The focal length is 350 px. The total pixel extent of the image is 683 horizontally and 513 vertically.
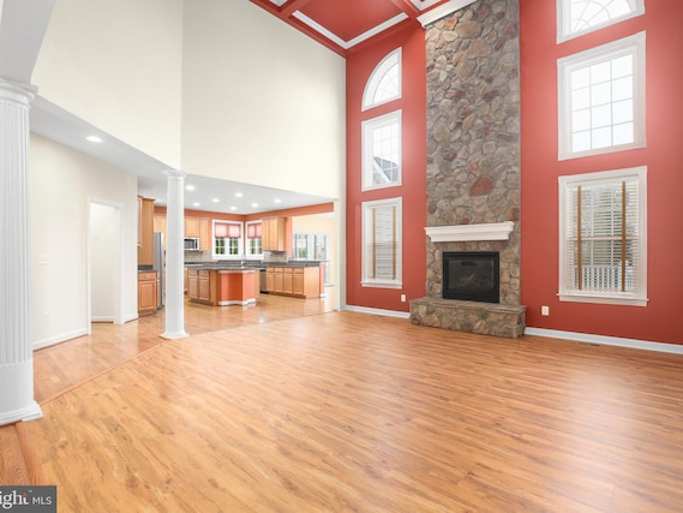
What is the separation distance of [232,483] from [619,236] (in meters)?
5.25

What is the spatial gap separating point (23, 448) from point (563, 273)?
19.7 feet

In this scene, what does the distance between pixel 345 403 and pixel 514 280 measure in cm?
379

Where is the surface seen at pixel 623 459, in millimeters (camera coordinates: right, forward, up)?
(1684, 1999, -1209)

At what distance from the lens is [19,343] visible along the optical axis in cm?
276

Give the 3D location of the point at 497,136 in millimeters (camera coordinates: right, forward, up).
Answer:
(2551, 5563, 1955)

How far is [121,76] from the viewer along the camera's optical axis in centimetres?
415

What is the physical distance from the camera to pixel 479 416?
2616 millimetres

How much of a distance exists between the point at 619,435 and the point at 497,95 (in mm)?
5093

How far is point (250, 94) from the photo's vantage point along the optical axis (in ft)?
20.3

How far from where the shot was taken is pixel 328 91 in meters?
7.62

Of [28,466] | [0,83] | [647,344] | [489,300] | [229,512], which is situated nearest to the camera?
[229,512]

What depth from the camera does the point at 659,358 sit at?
12.9 feet

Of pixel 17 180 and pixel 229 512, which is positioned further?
pixel 17 180

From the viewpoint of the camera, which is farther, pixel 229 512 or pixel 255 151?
pixel 255 151

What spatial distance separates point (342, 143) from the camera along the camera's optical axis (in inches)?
313

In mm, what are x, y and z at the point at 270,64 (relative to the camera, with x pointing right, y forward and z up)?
(-1293, 6508, 3545)

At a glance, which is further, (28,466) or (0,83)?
(0,83)

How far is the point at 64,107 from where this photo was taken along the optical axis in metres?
3.35

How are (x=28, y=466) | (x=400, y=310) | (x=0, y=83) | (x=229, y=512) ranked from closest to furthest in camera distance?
(x=229, y=512) → (x=28, y=466) → (x=0, y=83) → (x=400, y=310)

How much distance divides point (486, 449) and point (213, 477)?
163 centimetres

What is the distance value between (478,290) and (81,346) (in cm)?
596

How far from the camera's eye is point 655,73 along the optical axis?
423 centimetres
